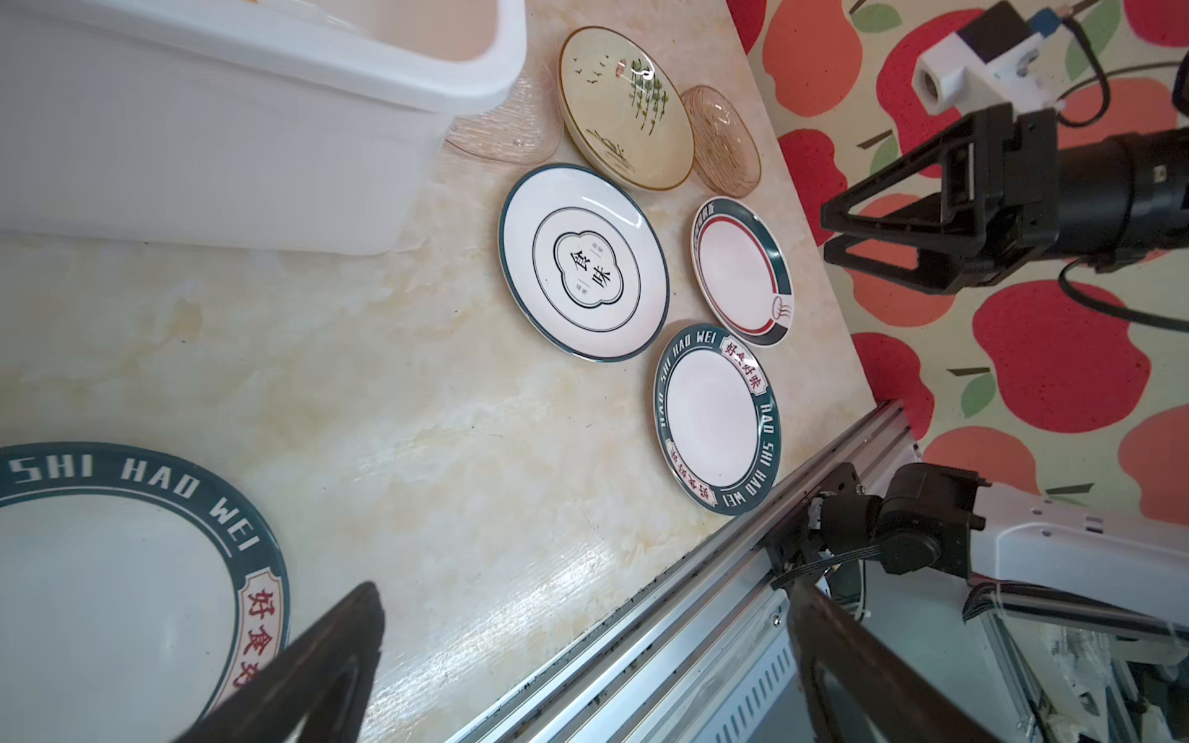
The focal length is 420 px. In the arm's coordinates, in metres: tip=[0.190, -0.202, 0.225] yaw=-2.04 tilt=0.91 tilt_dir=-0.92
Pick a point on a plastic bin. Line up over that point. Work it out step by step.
Plastic bin: pixel (200, 122)
Going straight down, the gripper lands at: (417, 545)
Error right in the image ≈ -0.117 m
Error up in the image ≈ 0.151 m
Image right, in the arm's axes = (cos(yaw), sin(yaw)) = (cos(-2.04), sin(-2.04)) = (-0.452, -0.892)
Image up, in the arm's axes = (-sin(yaw), cos(yaw)) = (0.892, -0.452)
Move = error right * image right + error up * image up = -0.117 * (-0.452, -0.892) + 0.151 * (0.892, -0.452) = (0.188, 0.036) m
New position = tip + move = (0.190, -0.202) + (0.188, 0.036) = (0.378, -0.166) m
Distance to move = sqrt(0.188^2 + 0.036^2) = 0.191 m
Lined up before the move (within 0.02 m)? 0.191 >= 0.02, so no
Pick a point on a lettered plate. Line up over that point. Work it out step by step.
Lettered plate: pixel (716, 413)
Going straight down, the gripper lands at: (417, 545)
Error right in the image ≈ 0.282 m
Error up in the image ≈ 0.110 m
Image right, in the arm's axes = (cos(yaw), sin(yaw)) = (cos(-2.04), sin(-2.04)) = (-0.452, -0.892)
Image up, in the arm's axes = (-sin(yaw), cos(yaw)) = (0.892, -0.452)
Move = error right * image right + error up * image up = 0.282 * (-0.452, -0.892) + 0.110 * (0.892, -0.452) = (-0.029, -0.301) m
New position = tip + move = (0.190, -0.202) + (-0.029, -0.301) = (0.161, -0.503) m
Distance to move = sqrt((-0.029)^2 + (-0.301)^2) = 0.302 m
Lined up before the move (within 0.02 m)? 0.302 >= 0.02, so no
